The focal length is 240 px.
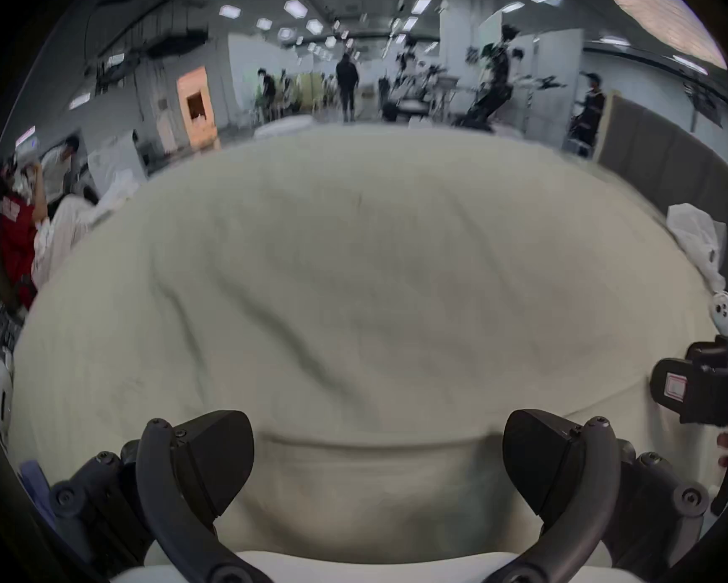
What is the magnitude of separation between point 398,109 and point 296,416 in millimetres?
3889

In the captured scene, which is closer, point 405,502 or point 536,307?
point 405,502

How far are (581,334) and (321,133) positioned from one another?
0.641 metres

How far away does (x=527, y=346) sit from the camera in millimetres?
113

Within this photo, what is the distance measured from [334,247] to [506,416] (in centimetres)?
15.7

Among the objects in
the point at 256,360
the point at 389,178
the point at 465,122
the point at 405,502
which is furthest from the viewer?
the point at 465,122

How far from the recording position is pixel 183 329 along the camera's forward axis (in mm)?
131

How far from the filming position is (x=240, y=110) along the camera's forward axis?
4.291m

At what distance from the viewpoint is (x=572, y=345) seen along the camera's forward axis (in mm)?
109

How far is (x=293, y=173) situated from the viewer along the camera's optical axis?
0.999 ft

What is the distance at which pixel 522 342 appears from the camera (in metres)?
0.115

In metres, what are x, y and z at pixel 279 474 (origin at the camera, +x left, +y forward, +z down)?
(0.037, 0.077, 0.077)

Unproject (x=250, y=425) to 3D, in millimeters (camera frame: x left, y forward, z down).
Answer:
(50, 86, 58)

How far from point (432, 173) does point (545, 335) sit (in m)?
0.250

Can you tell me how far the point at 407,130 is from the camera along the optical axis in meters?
0.502

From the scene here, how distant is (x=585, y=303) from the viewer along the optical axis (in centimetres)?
13.0

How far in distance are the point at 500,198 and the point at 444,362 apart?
227 mm

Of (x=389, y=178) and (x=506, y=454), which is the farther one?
(x=389, y=178)

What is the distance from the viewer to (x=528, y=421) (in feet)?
0.211

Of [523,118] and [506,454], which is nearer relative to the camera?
[506,454]

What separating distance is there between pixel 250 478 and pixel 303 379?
0.181 ft

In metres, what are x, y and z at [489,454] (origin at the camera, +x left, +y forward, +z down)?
(-0.055, 0.079, 0.073)

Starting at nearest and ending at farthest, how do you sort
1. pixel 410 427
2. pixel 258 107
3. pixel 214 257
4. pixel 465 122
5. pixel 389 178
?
pixel 410 427
pixel 214 257
pixel 389 178
pixel 465 122
pixel 258 107
